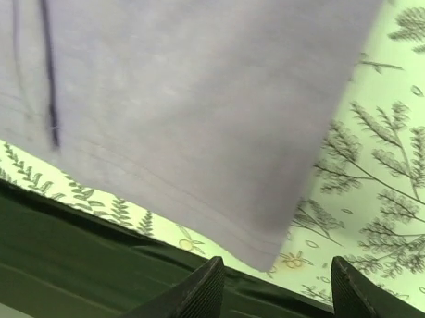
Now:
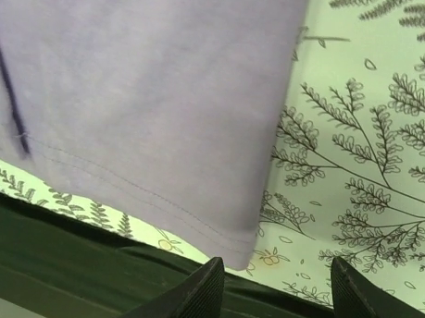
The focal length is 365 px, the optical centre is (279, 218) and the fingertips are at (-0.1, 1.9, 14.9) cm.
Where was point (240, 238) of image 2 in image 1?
[270, 241]
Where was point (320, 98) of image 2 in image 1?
[367, 116]
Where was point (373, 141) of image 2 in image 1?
[409, 158]
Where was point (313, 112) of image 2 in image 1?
[358, 127]
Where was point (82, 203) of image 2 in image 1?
[104, 199]
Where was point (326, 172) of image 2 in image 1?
[361, 183]
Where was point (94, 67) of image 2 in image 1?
[152, 68]
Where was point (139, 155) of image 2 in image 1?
[180, 156]
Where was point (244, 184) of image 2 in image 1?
[283, 190]
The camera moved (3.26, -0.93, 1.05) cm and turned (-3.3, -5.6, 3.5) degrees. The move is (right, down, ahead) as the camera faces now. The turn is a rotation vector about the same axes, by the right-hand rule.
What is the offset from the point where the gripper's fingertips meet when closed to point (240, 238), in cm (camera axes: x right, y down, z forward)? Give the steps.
Same point in image 1: (270, 241)
Lens distortion: small
Corrected for the turn = (270, 241) rotated by (3.3, 5.6, -3.5) degrees = (306, 219)
Parallax in x = 306 - 240 = 66 px
Pixels from centre = 306 - 279 = 27 px
Depth = (focal length · move right - pixels from centre · move ahead) / parallax = (365 · 3.26 - 27 · 1.05) / 66 = (1189.9 - 28.35) / 66 = 1161.55 / 66 = 17.6 cm
Right of the camera = (x - centre x) · depth / focal length = (240 - 279) · 17.6 / 365 = -1.9 cm
Down from the camera = (y - centre y) · depth / focal length = (238 - 218) · 17.6 / 365 = 1.0 cm
From the fingertips = (right, down, depth) - fingertips = (-1.9, 1.0, 17.6) - (-0.1, 1.9, 14.9) = (-1.8, -0.9, 2.7) cm
Between the fingers? no
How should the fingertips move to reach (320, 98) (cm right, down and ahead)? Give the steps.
Same point in image 1: (367, 116)
Lens distortion: small
Corrected for the turn = (367, 116) rotated by (3.3, 5.6, -3.5) degrees = (400, 83)
Parallax in x = 400 - 320 = 80 px
Pixels from centre = 400 - 279 = 121 px
Depth = (focal length · move right - pixels from centre · move ahead) / parallax = (365 · 3.26 - 121 · 1.05) / 80 = (1189.9 - 127.05) / 80 = 1062.85 / 80 = 13.3 cm
Right of the camera = (x - centre x) · depth / focal length = (320 - 279) · 13.3 / 365 = 1.5 cm
Down from the camera = (y - centre y) · depth / focal length = (98 - 218) · 13.3 / 365 = -4.4 cm
From the fingertips = (right, down, depth) - fingertips = (1.5, -4.4, 13.3) - (-0.1, 1.9, 14.9) = (1.6, -6.3, -1.6) cm
Between the fingers? no
